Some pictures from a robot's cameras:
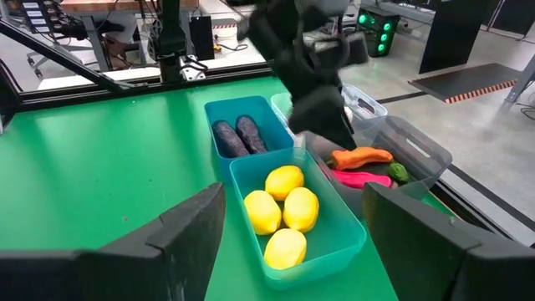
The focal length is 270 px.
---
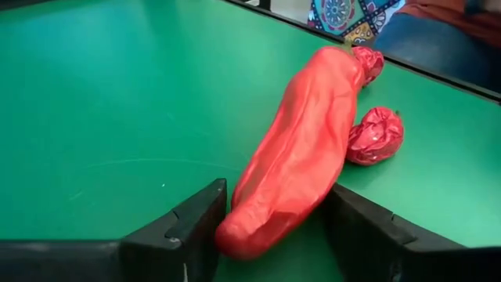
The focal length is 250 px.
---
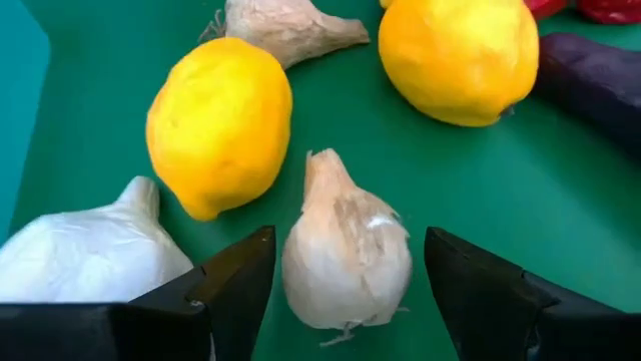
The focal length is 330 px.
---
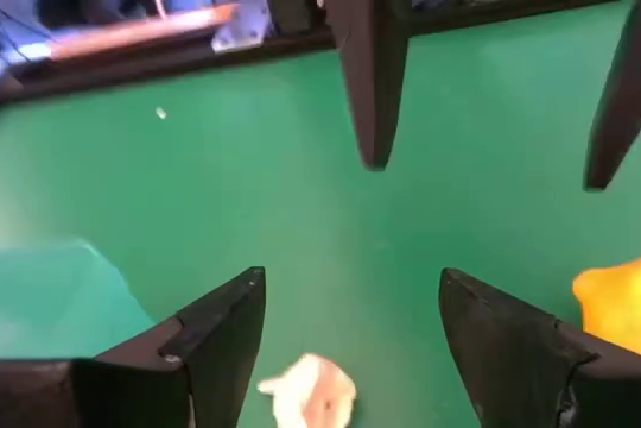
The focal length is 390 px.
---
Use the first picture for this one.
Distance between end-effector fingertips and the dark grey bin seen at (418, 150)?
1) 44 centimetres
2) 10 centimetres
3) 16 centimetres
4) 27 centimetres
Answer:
1)
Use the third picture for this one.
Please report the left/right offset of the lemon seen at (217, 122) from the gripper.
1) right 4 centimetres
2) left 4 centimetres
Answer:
2)
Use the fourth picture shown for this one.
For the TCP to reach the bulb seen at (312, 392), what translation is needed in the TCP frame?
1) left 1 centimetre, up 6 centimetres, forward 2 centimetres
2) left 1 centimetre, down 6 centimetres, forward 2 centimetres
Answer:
2)
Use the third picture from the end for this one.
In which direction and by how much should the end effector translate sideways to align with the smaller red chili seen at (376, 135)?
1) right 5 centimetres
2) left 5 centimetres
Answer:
1)
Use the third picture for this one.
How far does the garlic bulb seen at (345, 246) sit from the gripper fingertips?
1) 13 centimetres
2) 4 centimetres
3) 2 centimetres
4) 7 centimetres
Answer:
3)
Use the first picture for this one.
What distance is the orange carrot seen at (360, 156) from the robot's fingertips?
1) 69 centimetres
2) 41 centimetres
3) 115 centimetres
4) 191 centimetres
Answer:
2)
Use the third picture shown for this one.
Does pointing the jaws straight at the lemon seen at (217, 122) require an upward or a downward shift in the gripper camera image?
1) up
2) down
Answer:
1)
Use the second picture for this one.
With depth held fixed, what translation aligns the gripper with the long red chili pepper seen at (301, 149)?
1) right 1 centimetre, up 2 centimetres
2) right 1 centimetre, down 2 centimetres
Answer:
1)
